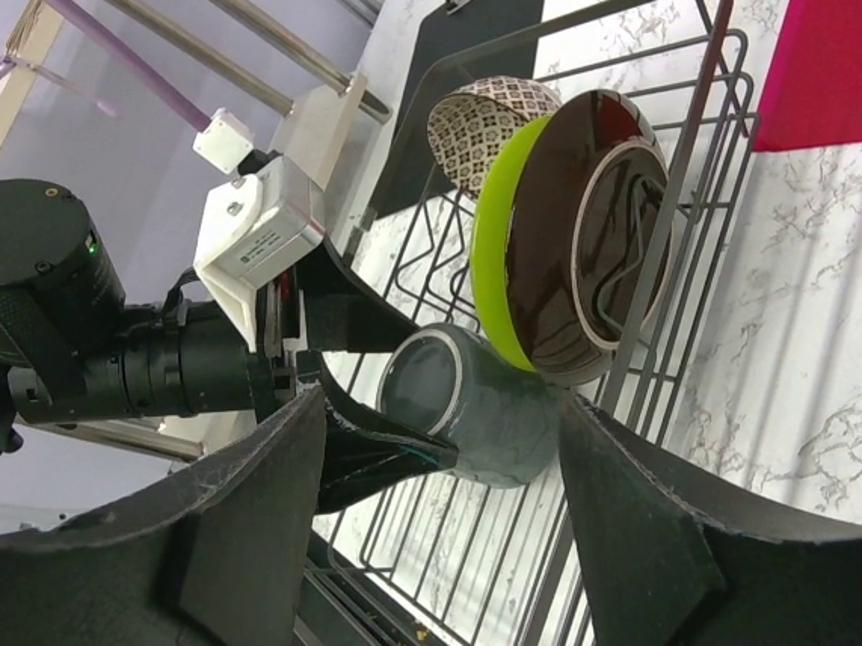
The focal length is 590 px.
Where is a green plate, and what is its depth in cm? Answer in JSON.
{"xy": [492, 215], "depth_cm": 29.6}
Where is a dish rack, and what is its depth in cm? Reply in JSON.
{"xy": [476, 559], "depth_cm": 40.9}
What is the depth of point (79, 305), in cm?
23.1
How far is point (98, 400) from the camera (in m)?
0.27
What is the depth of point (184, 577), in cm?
6.9
